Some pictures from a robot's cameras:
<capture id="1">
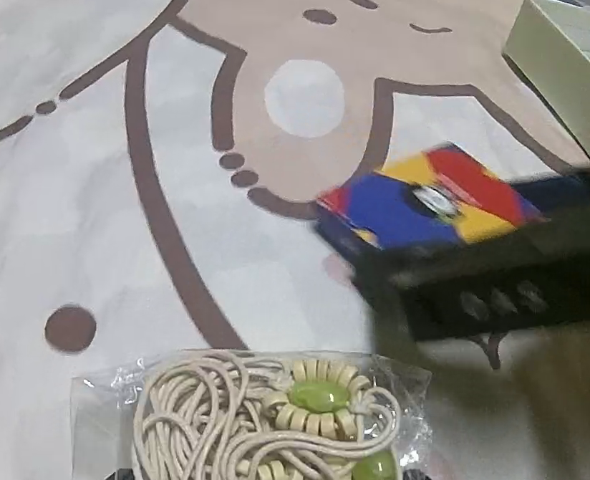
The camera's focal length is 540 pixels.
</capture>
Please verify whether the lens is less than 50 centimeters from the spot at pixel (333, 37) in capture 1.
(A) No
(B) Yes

B

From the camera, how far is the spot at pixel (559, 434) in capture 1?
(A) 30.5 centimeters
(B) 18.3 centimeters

B

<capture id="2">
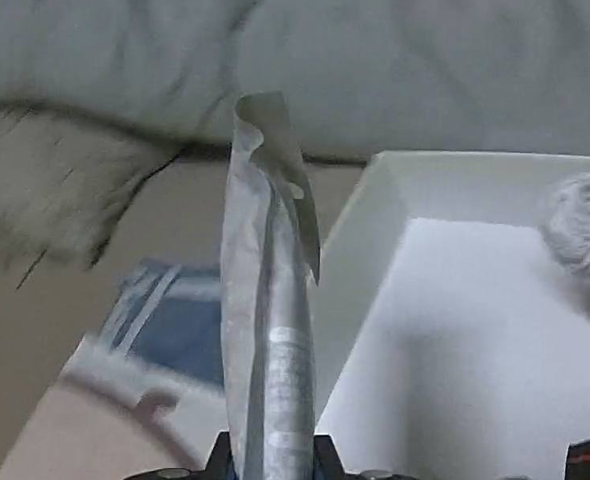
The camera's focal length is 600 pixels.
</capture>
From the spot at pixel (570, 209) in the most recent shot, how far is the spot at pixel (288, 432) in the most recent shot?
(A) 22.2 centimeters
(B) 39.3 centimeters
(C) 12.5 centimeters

C

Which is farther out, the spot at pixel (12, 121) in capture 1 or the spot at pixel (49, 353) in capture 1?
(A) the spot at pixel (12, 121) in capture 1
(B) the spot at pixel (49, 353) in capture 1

A

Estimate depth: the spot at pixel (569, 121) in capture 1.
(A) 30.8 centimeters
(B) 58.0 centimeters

A

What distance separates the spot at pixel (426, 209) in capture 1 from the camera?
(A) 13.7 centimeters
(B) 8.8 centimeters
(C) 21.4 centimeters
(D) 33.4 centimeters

C

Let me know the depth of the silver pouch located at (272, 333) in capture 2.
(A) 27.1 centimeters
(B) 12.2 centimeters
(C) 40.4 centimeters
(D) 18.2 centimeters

B

